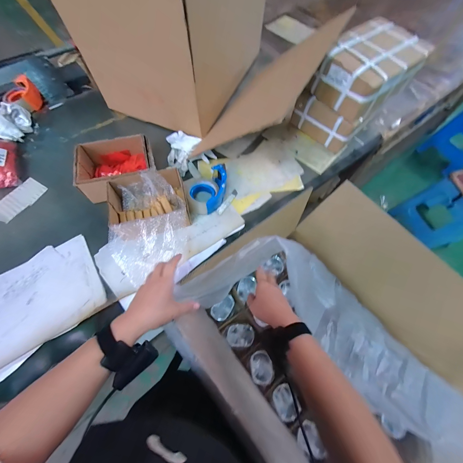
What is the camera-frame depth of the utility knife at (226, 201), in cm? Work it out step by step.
Edge pixels: (236, 191), (217, 213)
Physical size across the line of sight ≈ 8.9 cm
Size in the image = √((236 - 217)² + (213 - 191)²) = 29 px
Focal length ≈ 220 px
Depth = focal length · physical size / size in the image = 220 · 8.9 / 29 = 67.5 cm
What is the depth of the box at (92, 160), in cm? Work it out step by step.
Edge pixels: (73, 166), (154, 166)
Physical size across the line of sight ≈ 24.4 cm
Size in the image = 154 - 73 = 81 px
Depth = focal length · physical size / size in the image = 220 · 24.4 / 81 = 66.3 cm
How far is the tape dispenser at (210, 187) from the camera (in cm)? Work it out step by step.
Edge pixels: (192, 208), (227, 177)
Physical size across the line of sight ≈ 13.6 cm
Size in the image = √((227 - 192)² + (208 - 177)²) = 47 px
Depth = focal length · physical size / size in the image = 220 · 13.6 / 47 = 63.7 cm
